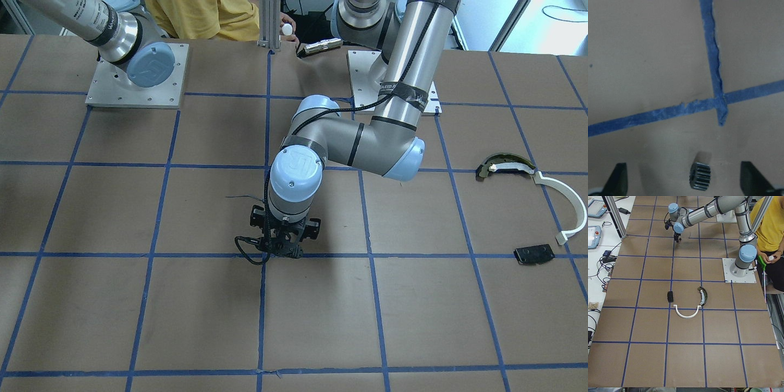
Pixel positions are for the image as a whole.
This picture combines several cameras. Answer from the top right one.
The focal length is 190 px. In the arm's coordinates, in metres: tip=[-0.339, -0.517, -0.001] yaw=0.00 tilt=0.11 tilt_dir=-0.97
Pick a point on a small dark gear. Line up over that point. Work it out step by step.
Small dark gear: pixel (700, 176)
Where the gripper would land: (681, 161)
Gap right in the image ≈ 0.014 m
Gap up in the image ≈ -0.009 m
Image right, in the arm's axes = (cos(yaw), sin(yaw)) = (cos(0.00), sin(0.00)) = (1.000, 0.000)
Image up, in the arm's axes = (-sin(yaw), cos(yaw)) = (0.000, 1.000)
Move = gap right × image right + gap up × image up = 0.014 × (1.000, 0.000) + (-0.009) × (0.000, 1.000) = (0.014, -0.009) m
New position = tip + move = (-0.339, -0.517) + (0.014, -0.009) = (-0.325, -0.526) m
Length of the move = √(0.014² + (-0.009)²) = 0.017 m
Already lined up (within 0.02 m)? 0.017 < 0.02, so yes
